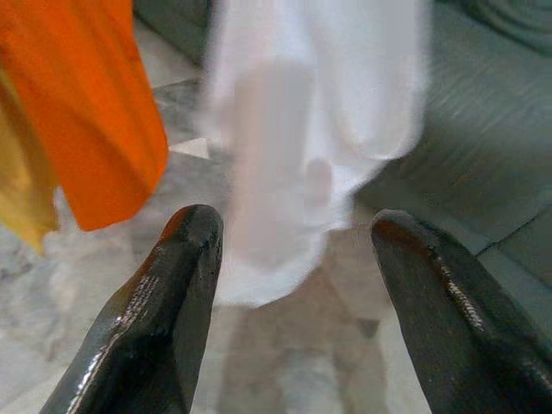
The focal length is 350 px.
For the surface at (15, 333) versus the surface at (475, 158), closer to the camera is the surface at (475, 158).
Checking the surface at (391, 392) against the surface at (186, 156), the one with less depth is the surface at (391, 392).
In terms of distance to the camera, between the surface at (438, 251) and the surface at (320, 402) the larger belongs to the surface at (320, 402).
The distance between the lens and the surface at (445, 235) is three inches.
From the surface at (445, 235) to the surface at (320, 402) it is twenty-nine inches.
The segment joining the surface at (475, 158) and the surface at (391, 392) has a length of twenty inches.
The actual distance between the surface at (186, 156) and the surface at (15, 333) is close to twenty-three inches.
